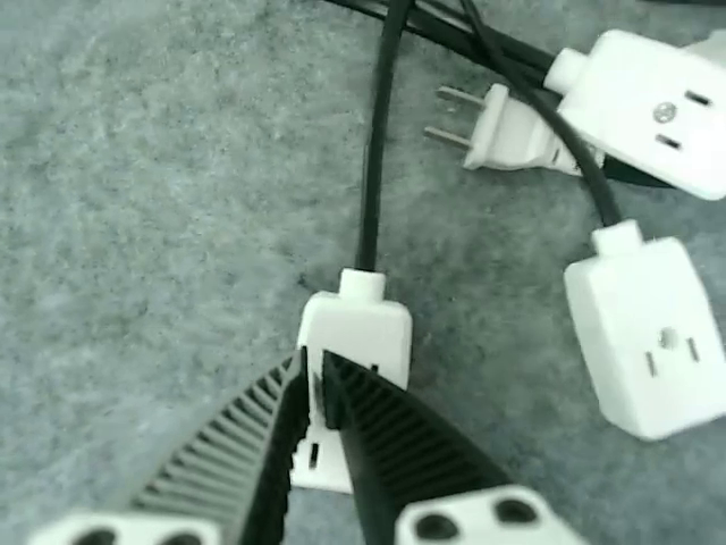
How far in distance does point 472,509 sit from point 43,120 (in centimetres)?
16.4

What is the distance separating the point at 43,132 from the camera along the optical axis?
15.9cm

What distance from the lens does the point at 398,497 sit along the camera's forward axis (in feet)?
0.262

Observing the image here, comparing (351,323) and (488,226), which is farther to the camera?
(488,226)

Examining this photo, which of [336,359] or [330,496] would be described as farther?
[330,496]

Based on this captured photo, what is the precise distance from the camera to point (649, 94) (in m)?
0.139

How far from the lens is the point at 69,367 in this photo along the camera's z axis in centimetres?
15.3

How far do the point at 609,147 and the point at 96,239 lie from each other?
6.02 inches

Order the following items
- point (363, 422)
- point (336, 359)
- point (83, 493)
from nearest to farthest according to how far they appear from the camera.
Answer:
point (363, 422), point (336, 359), point (83, 493)

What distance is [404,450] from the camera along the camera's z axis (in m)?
0.091

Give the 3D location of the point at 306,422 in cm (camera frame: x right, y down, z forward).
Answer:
(-1.3, 3.5, 12.0)

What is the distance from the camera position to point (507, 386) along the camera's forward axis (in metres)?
0.155

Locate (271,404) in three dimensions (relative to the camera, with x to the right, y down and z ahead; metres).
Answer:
(-0.018, 0.026, 0.101)

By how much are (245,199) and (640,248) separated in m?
0.114

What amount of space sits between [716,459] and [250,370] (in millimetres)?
144

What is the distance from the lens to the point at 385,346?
0.412 feet

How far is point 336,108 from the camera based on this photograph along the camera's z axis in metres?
0.162

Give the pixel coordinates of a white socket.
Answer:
(369, 324)

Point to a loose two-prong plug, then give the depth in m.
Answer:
(499, 127), 0.150 m
